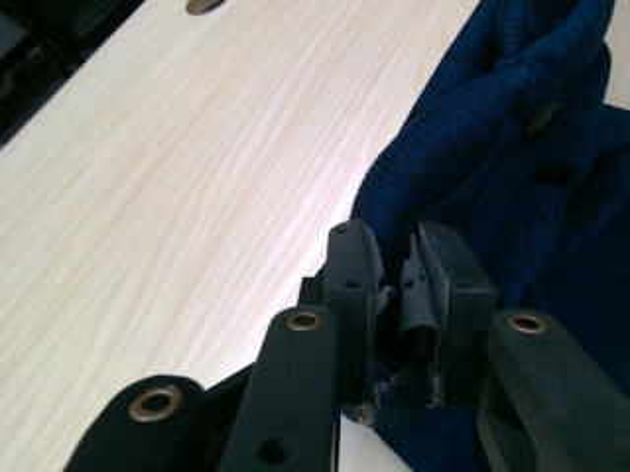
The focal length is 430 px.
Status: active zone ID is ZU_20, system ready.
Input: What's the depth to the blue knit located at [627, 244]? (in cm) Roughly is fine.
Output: Around 19 cm.
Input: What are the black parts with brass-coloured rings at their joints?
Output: Your gripper's fingers and linkages
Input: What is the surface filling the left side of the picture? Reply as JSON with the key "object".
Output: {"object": "light wooden tabletop"}
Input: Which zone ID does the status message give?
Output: ZU_20
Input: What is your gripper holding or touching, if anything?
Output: The gripper's fingers are at a dark blue knit fabric item, and seem to be touching it.
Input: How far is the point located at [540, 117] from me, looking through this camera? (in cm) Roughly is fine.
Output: Around 9 cm.
